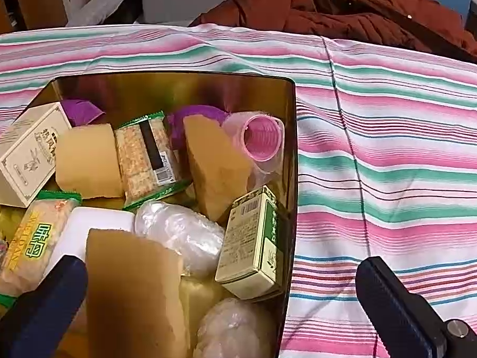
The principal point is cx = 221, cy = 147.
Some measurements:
Camera-frame coordinates of the green-edged cereal bar (x right, y up, z backward), in centimeters? (-6.0, 0.4, -27.1)
Relative to the camera, where is the pink ribbed cup? Axes are x right, y up, z backward; units are centimeters. (2.7, 1.8, -22.4)
